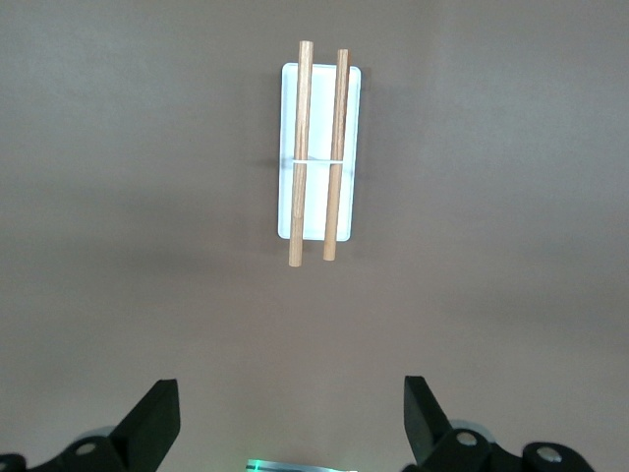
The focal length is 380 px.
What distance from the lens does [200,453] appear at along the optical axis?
2.147 ft

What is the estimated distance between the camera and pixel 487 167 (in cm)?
54.3

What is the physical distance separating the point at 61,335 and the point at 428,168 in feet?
2.041

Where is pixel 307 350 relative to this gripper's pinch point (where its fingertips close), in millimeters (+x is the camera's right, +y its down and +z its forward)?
(-6, 114, 445)

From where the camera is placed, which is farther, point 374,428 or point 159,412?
point 374,428

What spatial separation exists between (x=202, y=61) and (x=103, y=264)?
1.084 ft

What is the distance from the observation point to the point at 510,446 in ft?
2.146

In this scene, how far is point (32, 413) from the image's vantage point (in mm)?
633

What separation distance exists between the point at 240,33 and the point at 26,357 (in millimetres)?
600

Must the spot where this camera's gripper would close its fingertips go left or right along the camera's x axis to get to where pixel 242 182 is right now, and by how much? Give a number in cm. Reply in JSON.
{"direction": "left", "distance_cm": 9.7}

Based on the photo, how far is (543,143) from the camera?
535 mm

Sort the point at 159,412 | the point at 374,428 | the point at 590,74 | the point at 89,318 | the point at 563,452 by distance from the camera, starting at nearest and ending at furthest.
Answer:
1. the point at 563,452
2. the point at 159,412
3. the point at 590,74
4. the point at 89,318
5. the point at 374,428

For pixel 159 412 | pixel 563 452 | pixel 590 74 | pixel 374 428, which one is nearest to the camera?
pixel 563 452

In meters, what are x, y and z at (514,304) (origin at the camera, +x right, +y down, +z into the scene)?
(0.308, 0.100, 0.592)

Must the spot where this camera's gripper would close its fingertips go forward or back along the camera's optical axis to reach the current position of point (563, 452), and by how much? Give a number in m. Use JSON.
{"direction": "back", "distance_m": 0.071}

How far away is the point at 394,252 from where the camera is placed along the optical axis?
0.572m

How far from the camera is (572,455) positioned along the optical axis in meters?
0.092

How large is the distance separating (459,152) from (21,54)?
60.9 cm

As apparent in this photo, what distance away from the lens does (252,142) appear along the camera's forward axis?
533 mm

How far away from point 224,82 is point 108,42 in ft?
0.524

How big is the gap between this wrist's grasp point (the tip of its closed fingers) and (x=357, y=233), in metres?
0.413

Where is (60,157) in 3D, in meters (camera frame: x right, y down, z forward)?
(-0.365, -0.117, 0.536)

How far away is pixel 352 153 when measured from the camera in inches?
20.95

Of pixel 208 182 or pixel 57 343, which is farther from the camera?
pixel 57 343

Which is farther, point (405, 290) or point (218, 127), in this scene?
point (405, 290)

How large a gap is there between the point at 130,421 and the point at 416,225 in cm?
49.5

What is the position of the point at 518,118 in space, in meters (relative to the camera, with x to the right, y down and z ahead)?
(0.280, -0.170, 0.526)
